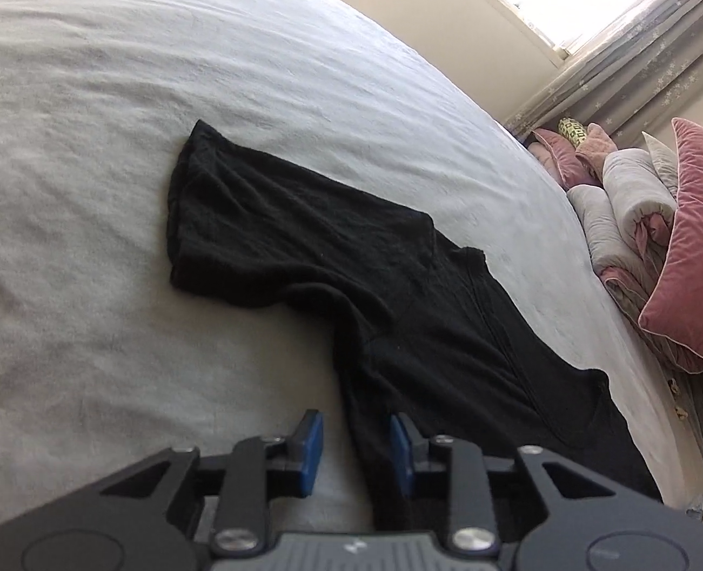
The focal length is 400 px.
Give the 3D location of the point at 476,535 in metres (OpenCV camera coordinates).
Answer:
(0.021, 0.042, 0.057)

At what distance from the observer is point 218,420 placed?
0.13 m

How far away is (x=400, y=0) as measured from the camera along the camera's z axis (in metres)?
1.80

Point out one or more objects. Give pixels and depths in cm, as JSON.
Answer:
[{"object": "black T-shirt", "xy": [359, 281], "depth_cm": 21.8}, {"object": "pale bed cover", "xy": [88, 161], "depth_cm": 15.8}]

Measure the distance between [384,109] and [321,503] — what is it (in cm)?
45.9

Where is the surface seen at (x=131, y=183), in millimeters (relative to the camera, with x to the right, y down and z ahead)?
(-104, -51, 169)

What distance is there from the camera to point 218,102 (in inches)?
9.93

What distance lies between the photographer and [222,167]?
0.21 metres

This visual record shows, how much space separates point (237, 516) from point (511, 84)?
2387 millimetres

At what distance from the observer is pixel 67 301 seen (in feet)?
0.39

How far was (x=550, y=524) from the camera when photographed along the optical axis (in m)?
0.06

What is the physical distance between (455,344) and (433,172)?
246mm

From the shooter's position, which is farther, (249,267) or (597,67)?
(597,67)

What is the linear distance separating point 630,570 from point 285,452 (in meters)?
0.09

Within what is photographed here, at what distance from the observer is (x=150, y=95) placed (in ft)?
0.70

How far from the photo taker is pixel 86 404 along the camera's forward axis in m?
0.10

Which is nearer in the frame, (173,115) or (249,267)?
(249,267)

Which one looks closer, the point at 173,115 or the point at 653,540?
the point at 653,540
